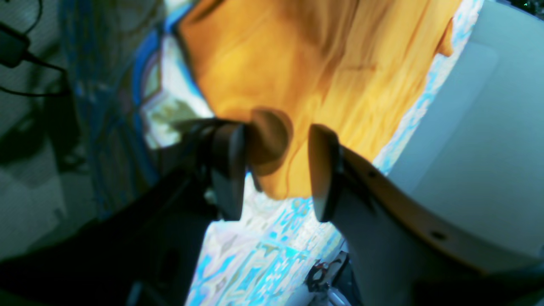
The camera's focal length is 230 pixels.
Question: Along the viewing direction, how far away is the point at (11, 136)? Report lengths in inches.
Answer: 23.1 inches

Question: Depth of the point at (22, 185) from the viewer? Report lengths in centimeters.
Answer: 65.5 centimeters

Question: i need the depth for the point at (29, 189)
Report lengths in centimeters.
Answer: 67.2 centimeters

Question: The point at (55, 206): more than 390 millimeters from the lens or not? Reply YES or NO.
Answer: YES

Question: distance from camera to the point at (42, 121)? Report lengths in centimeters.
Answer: 62.3 centimeters

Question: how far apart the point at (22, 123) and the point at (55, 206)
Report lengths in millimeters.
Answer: 298 millimeters

